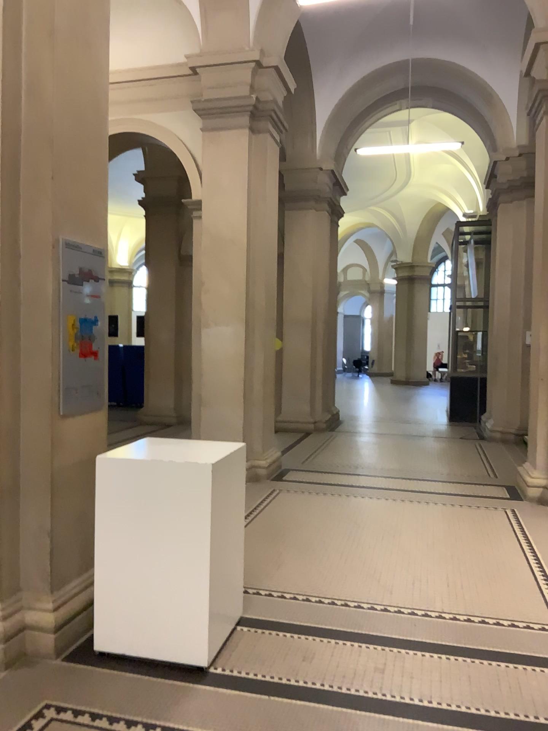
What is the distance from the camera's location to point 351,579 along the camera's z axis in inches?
159

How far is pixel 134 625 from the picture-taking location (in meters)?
2.98

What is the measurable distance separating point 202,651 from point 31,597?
35.5 inches

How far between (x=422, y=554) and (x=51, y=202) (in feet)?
11.3

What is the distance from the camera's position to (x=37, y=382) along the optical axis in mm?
3082

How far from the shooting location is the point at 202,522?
2.86 m

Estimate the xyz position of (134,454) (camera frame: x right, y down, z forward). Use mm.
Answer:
(-675, 469, 2971)

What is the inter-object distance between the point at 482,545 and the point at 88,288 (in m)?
3.47

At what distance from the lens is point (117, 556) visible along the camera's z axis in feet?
9.83

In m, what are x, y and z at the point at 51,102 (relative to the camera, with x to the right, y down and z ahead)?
(-1.10, -1.26, 3.03)

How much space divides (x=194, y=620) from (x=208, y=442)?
0.83 metres

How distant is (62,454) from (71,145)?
1.59 meters

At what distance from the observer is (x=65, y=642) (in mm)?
3082

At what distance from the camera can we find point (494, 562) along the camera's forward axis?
436cm

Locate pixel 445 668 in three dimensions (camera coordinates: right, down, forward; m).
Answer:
(0.84, 1.51, 2.97)

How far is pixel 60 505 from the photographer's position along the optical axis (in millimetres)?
3131

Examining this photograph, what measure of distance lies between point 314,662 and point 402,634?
589 mm

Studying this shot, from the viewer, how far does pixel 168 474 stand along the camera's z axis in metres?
2.91
